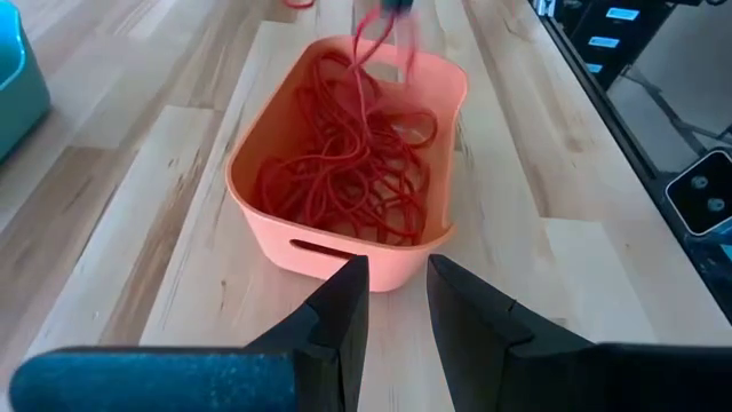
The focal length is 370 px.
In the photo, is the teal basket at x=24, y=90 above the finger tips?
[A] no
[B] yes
[B]
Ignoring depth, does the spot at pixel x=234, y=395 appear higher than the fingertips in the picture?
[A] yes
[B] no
[B]
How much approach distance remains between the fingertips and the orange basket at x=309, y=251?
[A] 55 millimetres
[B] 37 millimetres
[A]
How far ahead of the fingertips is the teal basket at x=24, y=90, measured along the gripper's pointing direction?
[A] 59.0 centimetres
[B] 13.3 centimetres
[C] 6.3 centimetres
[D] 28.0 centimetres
[B]
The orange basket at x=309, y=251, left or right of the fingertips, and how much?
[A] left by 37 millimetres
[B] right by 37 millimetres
[A]
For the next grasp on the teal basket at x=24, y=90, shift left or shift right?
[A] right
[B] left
[B]
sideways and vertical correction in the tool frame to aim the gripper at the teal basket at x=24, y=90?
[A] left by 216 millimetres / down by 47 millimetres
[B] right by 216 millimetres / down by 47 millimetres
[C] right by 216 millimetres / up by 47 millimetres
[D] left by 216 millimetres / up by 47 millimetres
[D]
